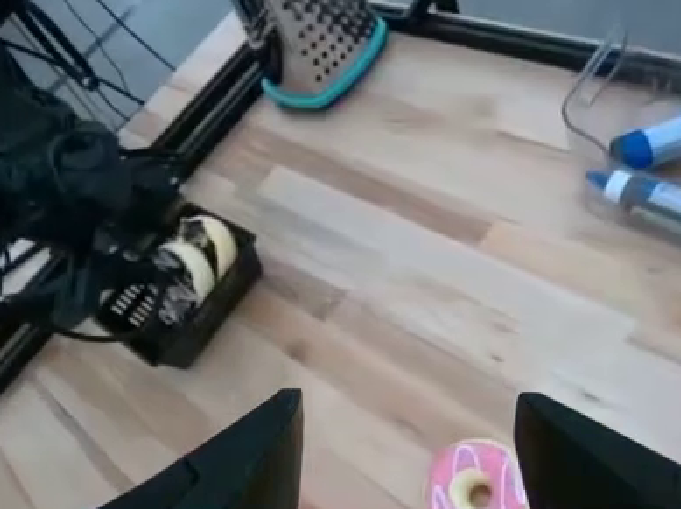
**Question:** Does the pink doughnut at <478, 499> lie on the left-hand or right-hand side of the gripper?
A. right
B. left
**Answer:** A. right

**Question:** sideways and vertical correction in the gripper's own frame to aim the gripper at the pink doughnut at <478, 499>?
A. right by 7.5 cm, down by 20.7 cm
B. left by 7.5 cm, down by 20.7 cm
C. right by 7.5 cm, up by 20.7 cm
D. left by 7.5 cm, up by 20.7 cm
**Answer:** A. right by 7.5 cm, down by 20.7 cm

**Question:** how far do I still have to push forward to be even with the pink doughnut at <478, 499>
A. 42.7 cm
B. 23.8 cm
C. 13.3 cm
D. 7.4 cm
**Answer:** B. 23.8 cm

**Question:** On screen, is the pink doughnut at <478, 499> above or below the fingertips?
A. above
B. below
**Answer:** B. below

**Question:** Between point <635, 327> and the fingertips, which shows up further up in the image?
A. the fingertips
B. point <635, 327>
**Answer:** B. point <635, 327>

